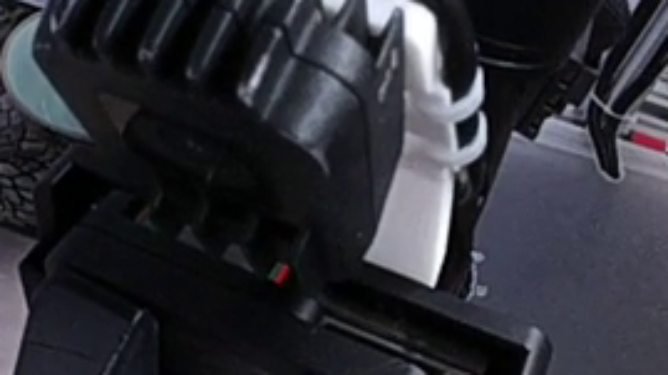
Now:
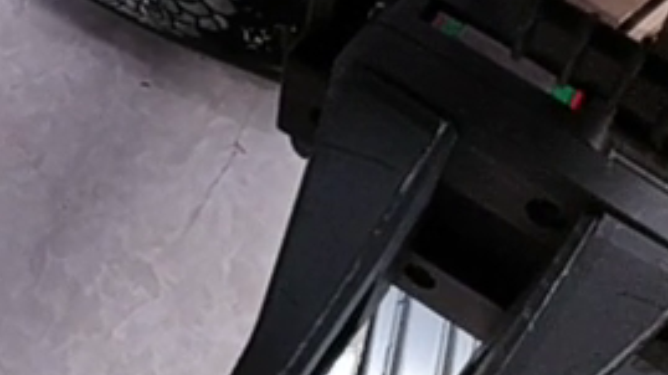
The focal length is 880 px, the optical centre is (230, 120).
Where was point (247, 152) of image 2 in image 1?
hidden
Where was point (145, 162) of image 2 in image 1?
out of view
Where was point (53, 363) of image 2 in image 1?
out of view
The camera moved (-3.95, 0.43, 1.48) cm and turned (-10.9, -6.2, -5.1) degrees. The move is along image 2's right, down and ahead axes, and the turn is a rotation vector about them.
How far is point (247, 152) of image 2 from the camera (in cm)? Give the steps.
In image 1: hidden, so can't triangulate
Estimated depth: about 50.1 cm
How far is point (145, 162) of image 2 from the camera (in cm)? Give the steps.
In image 1: out of view, so can't triangulate
Estimated depth: about 48.3 cm
